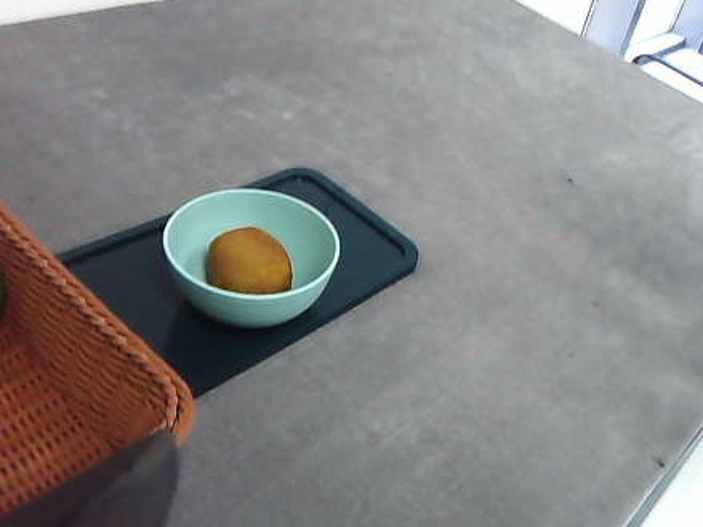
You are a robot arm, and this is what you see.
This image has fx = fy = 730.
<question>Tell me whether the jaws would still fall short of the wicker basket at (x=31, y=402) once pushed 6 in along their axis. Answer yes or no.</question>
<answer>yes</answer>
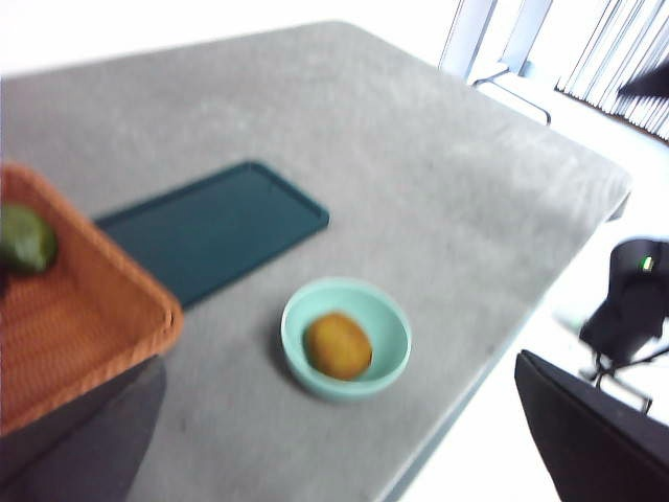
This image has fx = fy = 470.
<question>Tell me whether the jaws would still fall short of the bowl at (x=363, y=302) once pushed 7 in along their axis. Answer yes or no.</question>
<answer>yes</answer>
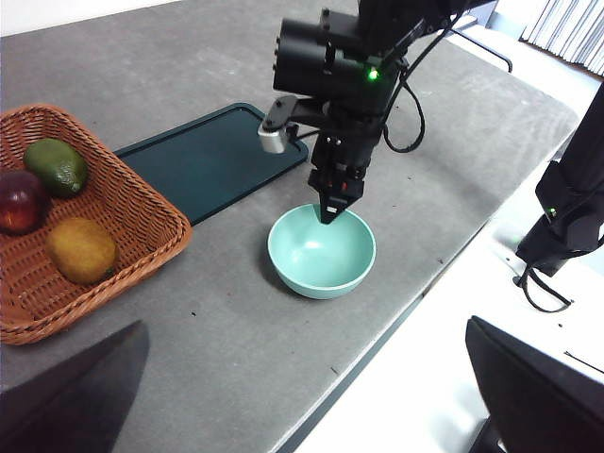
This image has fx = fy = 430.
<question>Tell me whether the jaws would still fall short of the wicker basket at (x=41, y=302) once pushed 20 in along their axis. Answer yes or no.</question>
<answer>no</answer>
